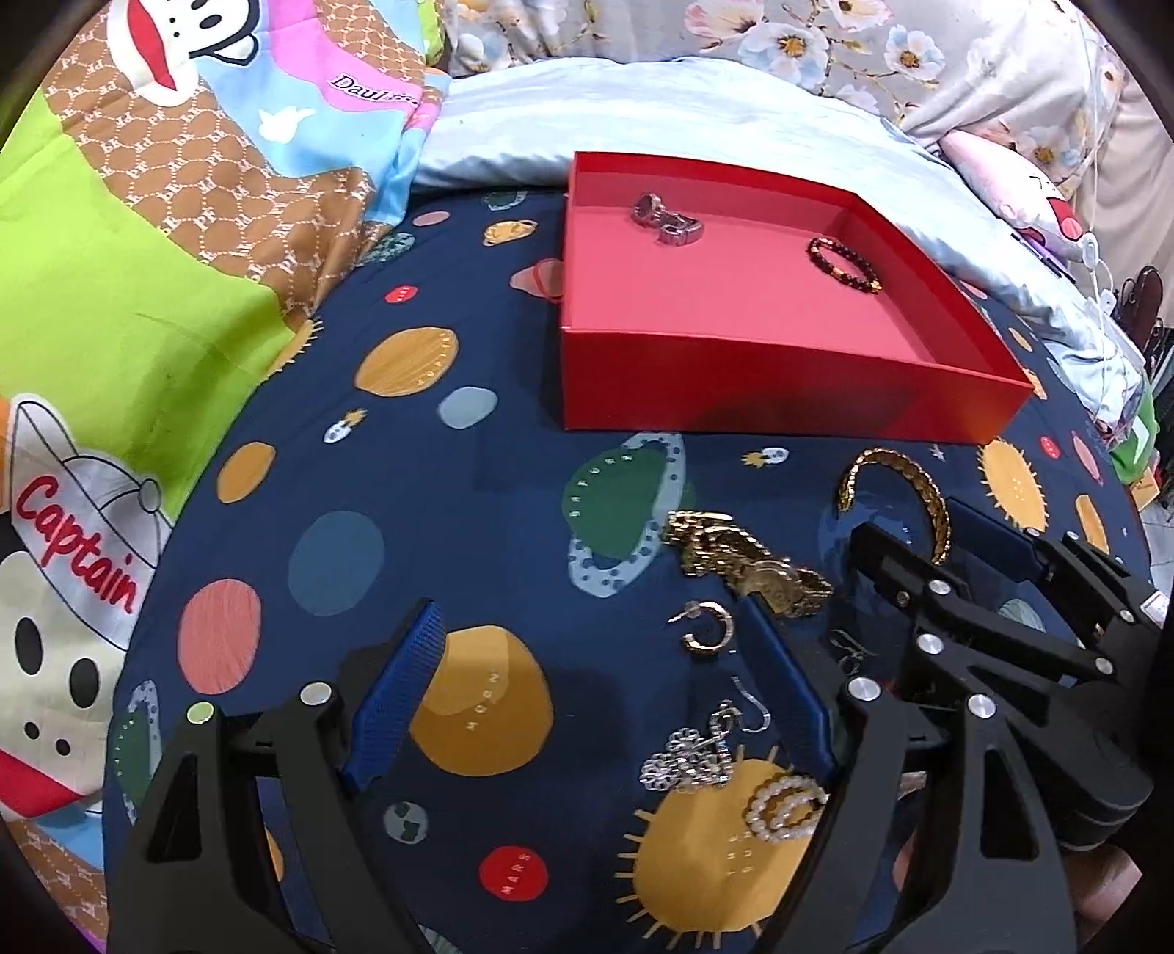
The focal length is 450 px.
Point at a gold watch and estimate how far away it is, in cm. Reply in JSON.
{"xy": [742, 561], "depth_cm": 13.9}
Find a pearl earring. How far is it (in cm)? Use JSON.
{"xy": [781, 800], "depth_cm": 10.2}
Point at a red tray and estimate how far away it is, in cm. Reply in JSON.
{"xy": [734, 381], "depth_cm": 15.3}
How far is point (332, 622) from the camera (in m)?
0.13
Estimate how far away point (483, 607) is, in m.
0.14
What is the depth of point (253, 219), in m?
0.20
